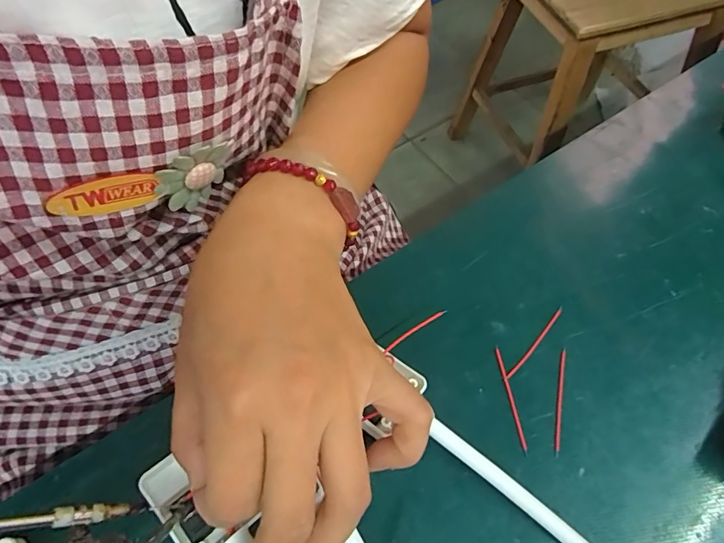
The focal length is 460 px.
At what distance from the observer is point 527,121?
120.4 centimetres

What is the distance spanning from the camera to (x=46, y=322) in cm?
27.4

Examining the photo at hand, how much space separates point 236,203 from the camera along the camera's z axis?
202 millimetres

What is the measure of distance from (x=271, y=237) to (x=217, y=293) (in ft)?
0.106

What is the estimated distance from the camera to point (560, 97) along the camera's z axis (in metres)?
0.846

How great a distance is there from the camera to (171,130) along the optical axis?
0.182m

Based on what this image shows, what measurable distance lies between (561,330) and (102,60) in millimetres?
243

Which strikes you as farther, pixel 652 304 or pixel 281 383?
pixel 652 304

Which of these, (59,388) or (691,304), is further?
(59,388)

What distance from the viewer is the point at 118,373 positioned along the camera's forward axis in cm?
30.4

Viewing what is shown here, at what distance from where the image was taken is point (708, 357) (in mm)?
246

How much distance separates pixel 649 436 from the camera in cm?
22.7

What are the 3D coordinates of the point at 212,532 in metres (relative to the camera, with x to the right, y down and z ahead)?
(-0.064, 0.113, 0.202)

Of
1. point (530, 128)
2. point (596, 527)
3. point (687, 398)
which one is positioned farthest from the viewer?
point (530, 128)

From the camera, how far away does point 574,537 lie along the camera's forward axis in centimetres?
20.0

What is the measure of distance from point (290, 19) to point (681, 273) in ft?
0.859

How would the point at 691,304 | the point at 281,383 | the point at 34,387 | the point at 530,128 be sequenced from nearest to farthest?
1. the point at 281,383
2. the point at 691,304
3. the point at 34,387
4. the point at 530,128

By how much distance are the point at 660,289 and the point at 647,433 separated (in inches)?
3.55

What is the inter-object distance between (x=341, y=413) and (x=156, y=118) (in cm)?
13.0

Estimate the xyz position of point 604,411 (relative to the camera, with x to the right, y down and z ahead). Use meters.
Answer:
(0.127, 0.073, 0.233)

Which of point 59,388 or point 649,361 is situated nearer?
point 649,361

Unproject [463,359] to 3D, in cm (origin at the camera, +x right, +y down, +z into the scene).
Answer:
(5.5, 4.8, 24.6)

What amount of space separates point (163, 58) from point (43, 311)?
0.623 ft
